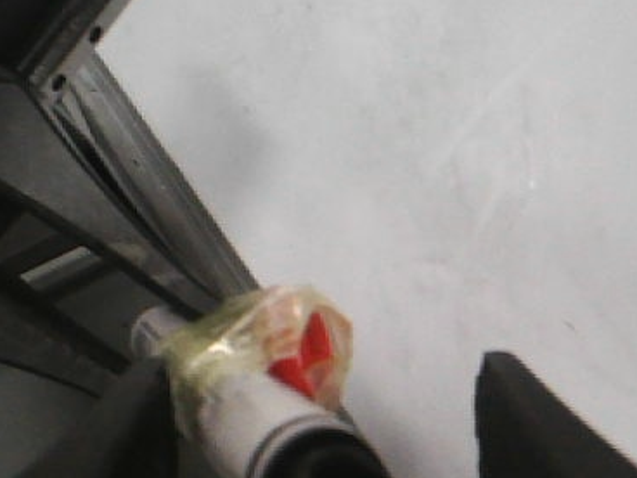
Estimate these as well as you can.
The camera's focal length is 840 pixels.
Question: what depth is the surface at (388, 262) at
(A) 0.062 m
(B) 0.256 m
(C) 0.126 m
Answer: B

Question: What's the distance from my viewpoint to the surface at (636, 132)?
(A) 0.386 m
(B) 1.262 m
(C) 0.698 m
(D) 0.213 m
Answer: D

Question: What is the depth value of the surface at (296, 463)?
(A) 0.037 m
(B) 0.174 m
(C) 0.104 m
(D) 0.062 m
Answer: C

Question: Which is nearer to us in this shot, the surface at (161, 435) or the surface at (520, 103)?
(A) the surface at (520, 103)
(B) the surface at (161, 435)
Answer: B

